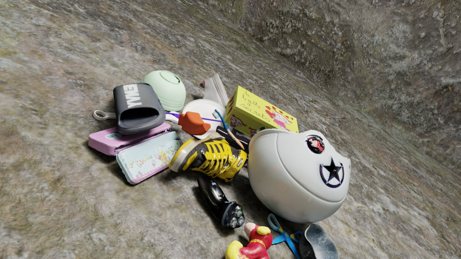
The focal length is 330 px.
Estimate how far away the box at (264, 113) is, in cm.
99.4
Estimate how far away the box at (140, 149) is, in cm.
74.1
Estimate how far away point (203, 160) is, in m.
0.74
